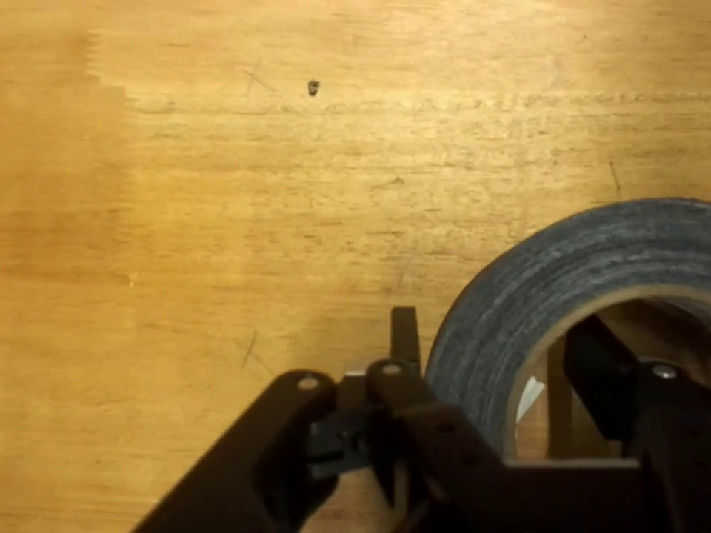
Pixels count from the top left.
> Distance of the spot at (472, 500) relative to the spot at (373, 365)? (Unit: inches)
I get 2.1 in.
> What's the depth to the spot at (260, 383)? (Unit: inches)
Somewhere near 8.0 in.
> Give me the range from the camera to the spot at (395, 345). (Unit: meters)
Somewhere near 0.138 m.
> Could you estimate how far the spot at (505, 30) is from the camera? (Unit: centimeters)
I'd say 19.3 cm.
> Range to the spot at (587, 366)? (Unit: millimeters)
Estimated at 143 mm.
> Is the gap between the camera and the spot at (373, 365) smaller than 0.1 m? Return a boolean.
false
